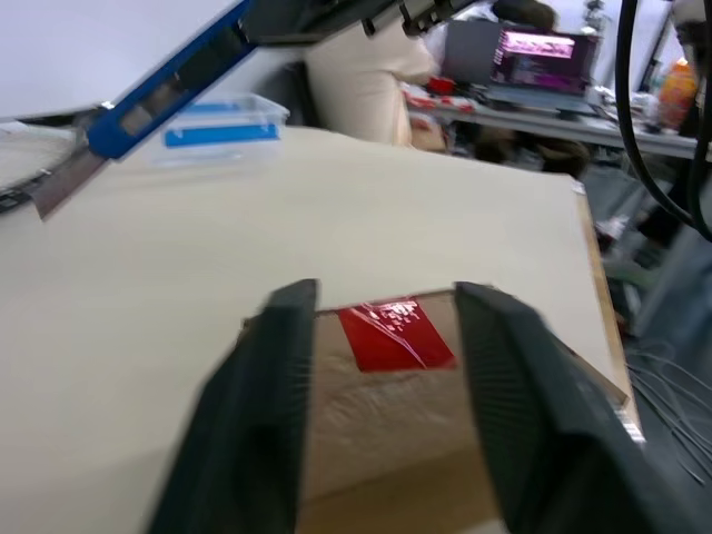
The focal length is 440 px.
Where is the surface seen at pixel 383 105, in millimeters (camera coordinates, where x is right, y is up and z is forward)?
(57, 341, 911)

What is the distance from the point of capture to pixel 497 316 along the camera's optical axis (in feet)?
0.255

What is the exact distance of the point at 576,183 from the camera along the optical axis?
646 millimetres

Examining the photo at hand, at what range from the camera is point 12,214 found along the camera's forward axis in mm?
396

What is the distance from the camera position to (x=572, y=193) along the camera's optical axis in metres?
0.600

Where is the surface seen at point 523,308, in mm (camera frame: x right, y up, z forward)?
(31, -7, 80)

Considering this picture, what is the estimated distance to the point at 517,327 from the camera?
0.074 meters

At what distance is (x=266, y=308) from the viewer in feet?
0.255

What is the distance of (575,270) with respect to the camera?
1.325 ft

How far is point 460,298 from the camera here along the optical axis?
10.4cm

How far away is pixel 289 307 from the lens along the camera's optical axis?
7.7cm
